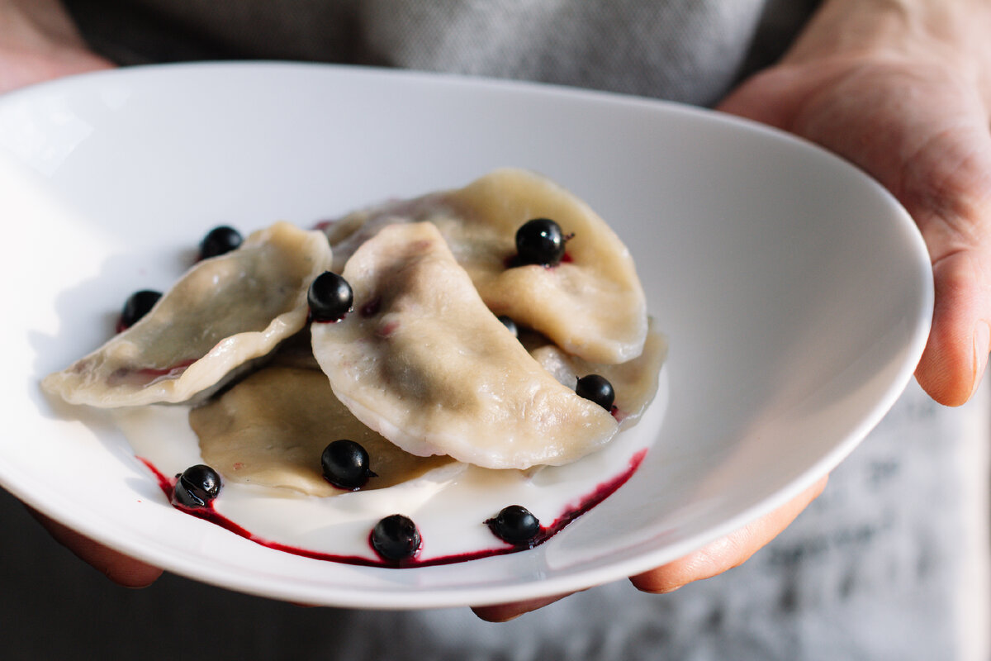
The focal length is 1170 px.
measured depth of the dumpling near [528, 293]	25 centimeters
